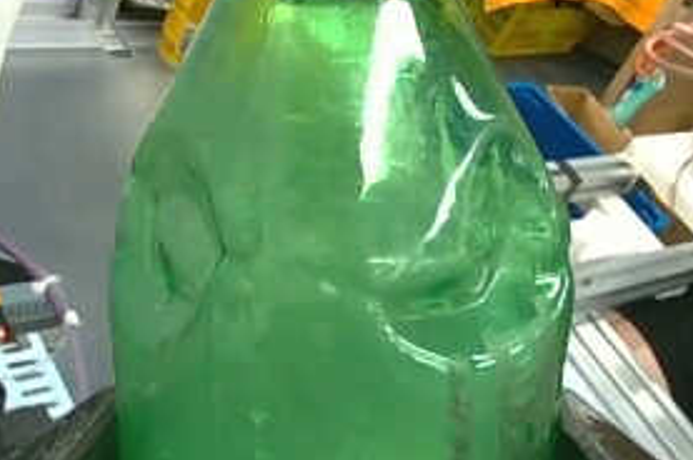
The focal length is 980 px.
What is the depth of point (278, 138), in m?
0.106
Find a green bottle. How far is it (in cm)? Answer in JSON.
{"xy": [341, 386], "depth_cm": 10.7}
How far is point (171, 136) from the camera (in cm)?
11.4
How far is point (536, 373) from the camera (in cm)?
11.5
